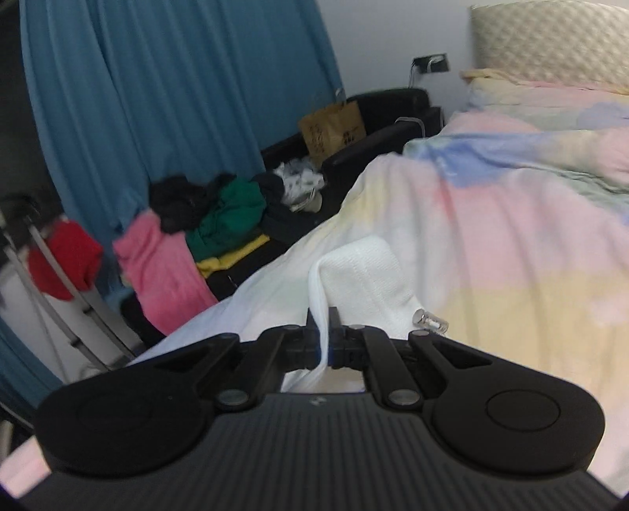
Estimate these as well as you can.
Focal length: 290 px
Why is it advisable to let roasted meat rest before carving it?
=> Resting allows the meat to retain more of its juices when it is cut.
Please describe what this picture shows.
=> A black gripper is positioned in front of a bed with pastel bedding, with blue curtains and a pile of colourful clothes in the background.
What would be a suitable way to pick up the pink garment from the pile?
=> Pinch a fold and lift gently.
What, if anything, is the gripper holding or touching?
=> The gripper appears to be holding a piece of white fabric.
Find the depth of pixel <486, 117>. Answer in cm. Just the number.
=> 66.9
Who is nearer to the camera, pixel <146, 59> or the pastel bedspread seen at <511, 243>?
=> pastel bedspread seen at <511, 243>
